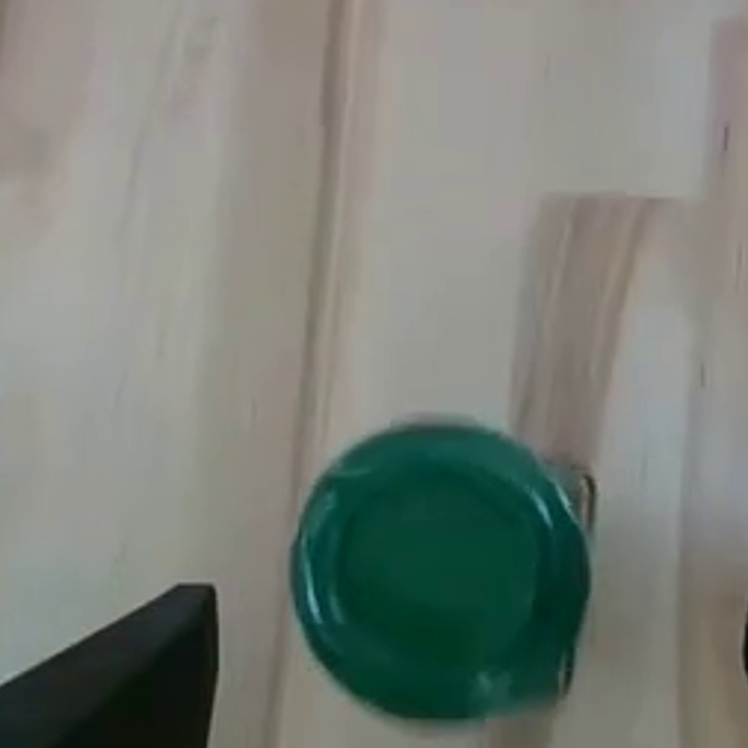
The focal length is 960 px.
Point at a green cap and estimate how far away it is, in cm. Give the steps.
Location: (439, 572)
Edges: (430, 723), (450, 422)
Apparent size = sqrt((450 - 430)^2 + (723 - 422)^2) = 302 px
Physical size ≈ 4.4 cm
Depth = focal length * physical size / apparent size = 960 * 4.4 / 302 = 14.0 cm
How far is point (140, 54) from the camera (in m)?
0.283
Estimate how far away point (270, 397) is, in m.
0.264
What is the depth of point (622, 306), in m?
0.247
